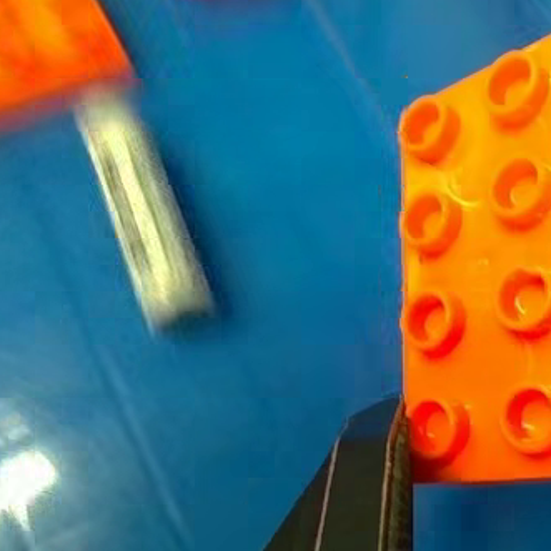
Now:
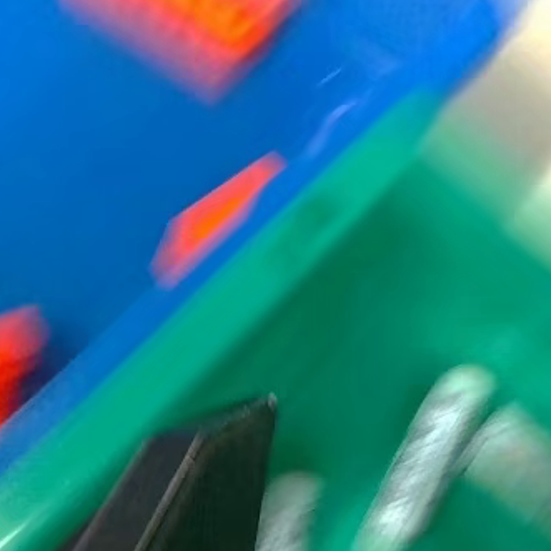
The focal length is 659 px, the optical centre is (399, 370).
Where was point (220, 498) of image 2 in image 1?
on the gripper
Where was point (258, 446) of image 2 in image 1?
on the gripper
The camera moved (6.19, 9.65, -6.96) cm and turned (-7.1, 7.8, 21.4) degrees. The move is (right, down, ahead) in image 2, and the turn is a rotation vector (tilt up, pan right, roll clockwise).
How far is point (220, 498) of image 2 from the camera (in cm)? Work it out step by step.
In image 1: it moves with the camera, so can't triangulate
Depth ≈ 7.7 cm
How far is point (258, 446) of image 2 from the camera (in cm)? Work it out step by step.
In image 1: it moves with the camera, so can't triangulate
Depth ≈ 9.2 cm
